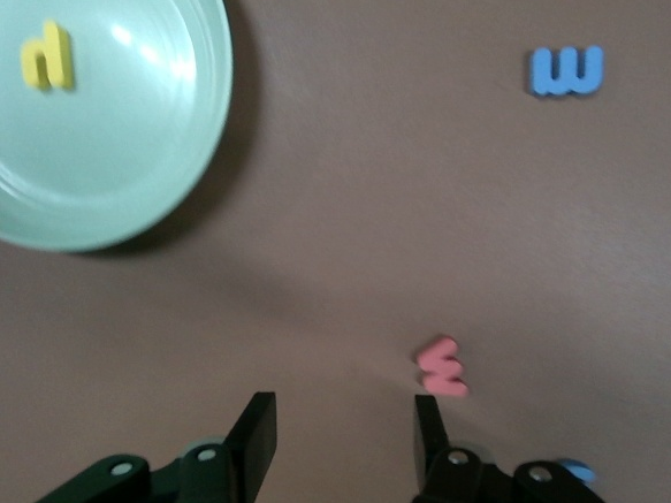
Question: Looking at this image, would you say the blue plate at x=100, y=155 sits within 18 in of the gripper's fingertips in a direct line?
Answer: Yes

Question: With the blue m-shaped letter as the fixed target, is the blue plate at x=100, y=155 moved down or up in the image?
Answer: Up

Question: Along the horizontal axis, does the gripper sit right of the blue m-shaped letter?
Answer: No

